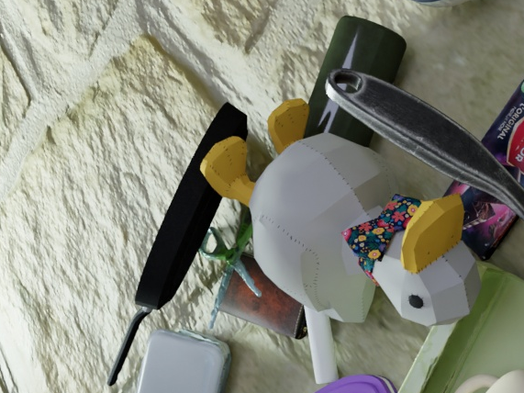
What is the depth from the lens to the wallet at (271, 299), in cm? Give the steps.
Edge pixels: (222, 298), (306, 330)
Physical size across the line of sight ≈ 9.7 cm
Size in the image = √((306 - 222)² + (330 - 298)²) = 90 px
Focal length ≈ 840 px
Distance = focal length · physical size / size in the image = 840 · 9.7 / 90 = 90.5 cm
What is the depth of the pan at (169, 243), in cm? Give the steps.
Edge pixels: (238, 109), (111, 385)
Physical size across the line of sight ≈ 32.2 cm
Size in the image = √((238 - 111)² + (385 - 109)²) = 304 px
Distance = focal length · physical size / size in the image = 840 · 32.2 / 304 = 89.0 cm
